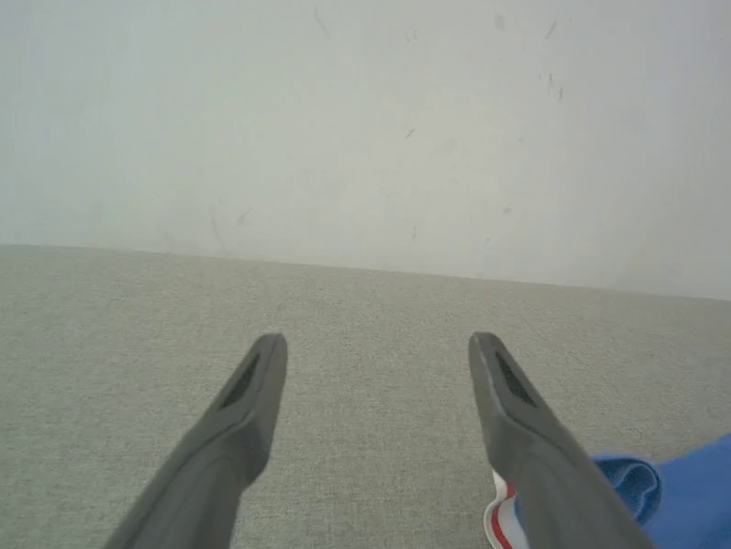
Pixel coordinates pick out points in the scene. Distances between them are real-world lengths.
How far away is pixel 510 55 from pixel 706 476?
489 millimetres

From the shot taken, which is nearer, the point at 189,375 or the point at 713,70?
the point at 189,375

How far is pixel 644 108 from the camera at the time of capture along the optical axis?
573mm

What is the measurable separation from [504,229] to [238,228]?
372 mm

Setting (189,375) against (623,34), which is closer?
(189,375)

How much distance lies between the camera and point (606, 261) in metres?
0.675

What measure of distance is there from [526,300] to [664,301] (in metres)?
0.190

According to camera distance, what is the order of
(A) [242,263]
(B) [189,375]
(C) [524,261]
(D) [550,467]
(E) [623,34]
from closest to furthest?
(D) [550,467] → (B) [189,375] → (A) [242,263] → (E) [623,34] → (C) [524,261]

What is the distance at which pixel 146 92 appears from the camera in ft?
1.783

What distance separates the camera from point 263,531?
0.638 feet

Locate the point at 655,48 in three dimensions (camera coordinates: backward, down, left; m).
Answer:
(-0.541, -0.278, -0.354)

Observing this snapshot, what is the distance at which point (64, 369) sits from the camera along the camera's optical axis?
27.8 centimetres

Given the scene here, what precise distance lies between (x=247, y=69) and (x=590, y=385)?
1.595 feet

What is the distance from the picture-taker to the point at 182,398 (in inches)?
10.26

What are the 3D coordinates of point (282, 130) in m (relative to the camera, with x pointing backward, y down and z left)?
(-0.570, -0.173, 0.100)

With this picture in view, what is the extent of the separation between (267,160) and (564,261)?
45.1cm

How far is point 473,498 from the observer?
21.8 centimetres

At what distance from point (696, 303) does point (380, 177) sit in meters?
0.417

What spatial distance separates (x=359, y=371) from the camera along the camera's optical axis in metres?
0.299

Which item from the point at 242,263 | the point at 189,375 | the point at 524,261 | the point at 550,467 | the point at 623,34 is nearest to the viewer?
the point at 550,467

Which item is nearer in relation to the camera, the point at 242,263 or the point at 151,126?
the point at 242,263

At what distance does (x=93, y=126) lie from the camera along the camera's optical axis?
55.7 cm

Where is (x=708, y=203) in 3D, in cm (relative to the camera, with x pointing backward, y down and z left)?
(-63.9, -10.8, -51.1)
